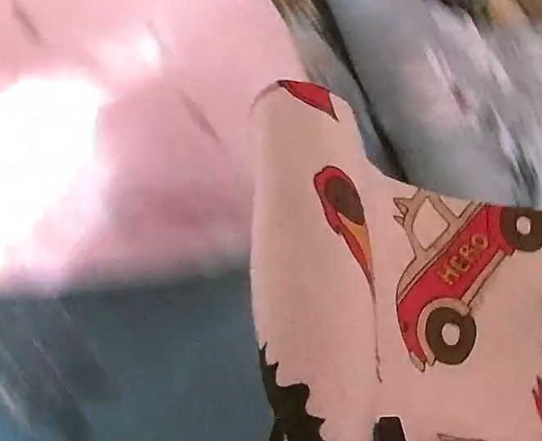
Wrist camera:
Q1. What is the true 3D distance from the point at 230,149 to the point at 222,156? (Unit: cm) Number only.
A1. 0.8

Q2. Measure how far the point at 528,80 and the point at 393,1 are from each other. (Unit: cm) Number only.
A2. 34.4

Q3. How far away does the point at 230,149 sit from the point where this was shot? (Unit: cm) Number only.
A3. 31.3

